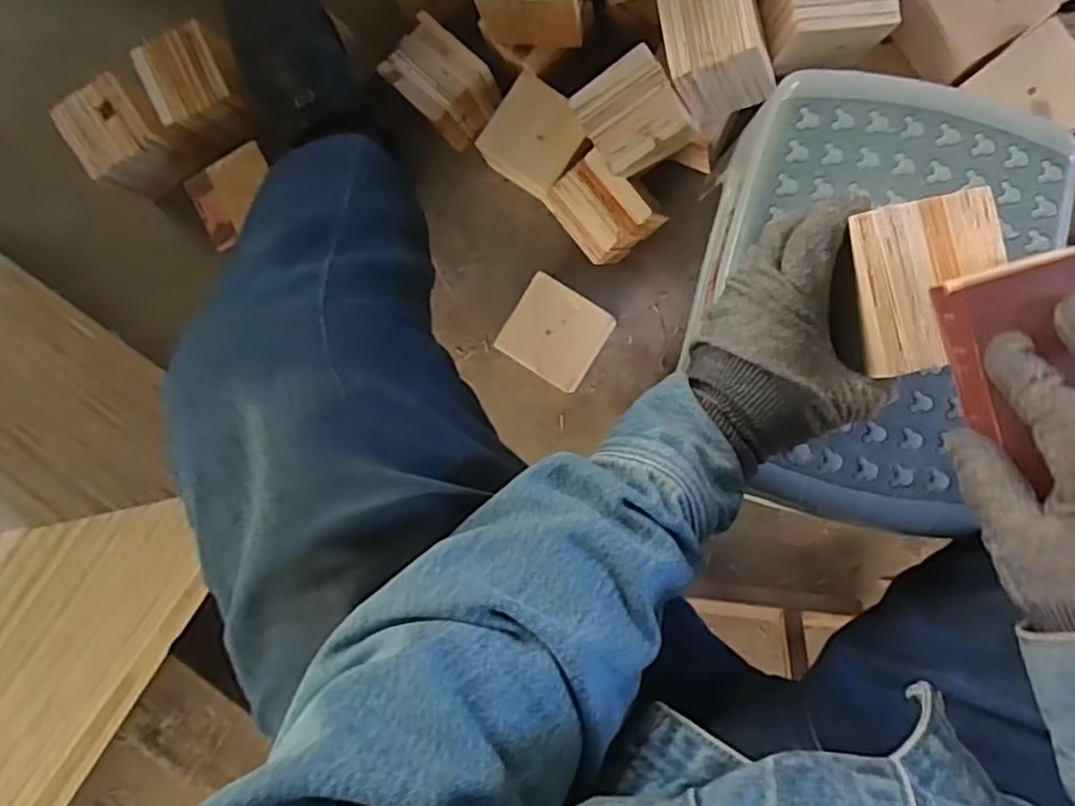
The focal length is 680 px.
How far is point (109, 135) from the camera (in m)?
0.82
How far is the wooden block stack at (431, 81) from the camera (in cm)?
76.4
